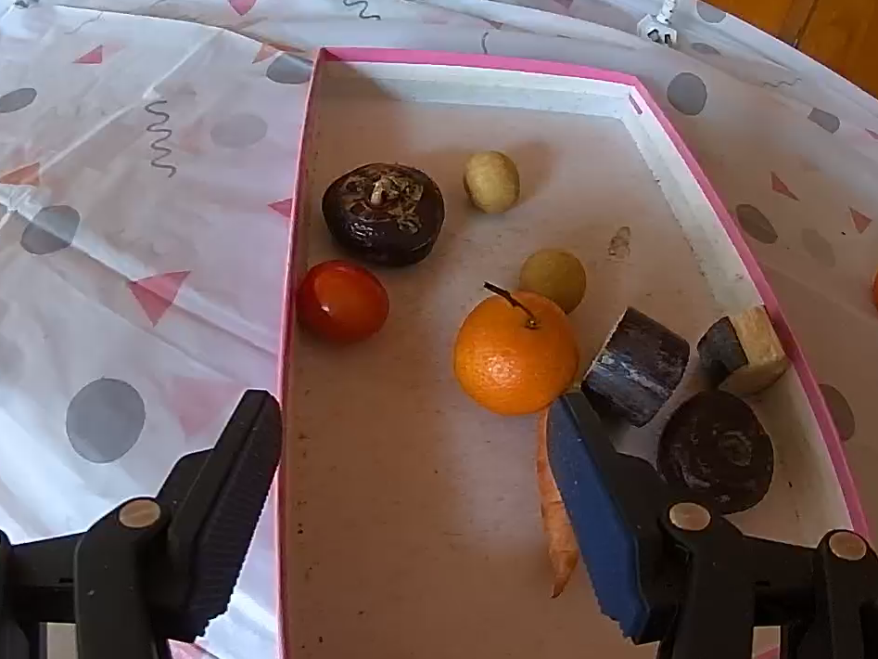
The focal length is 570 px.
Sliding the dark round fruit at x=718, y=457 over to the tomato at x=341, y=302 would move it in the image in this vertical direction: up.
Which way the dark round fruit at x=718, y=457 moves to reach the tomato at x=341, y=302, left or right in the image: left.
Which way the small orange at x=516, y=343 moves to reach the dark round fruit at x=718, y=457, left or right in the image: right.
the on-screen vertical direction for getting the small orange at x=516, y=343 to the dark round fruit at x=718, y=457 is down
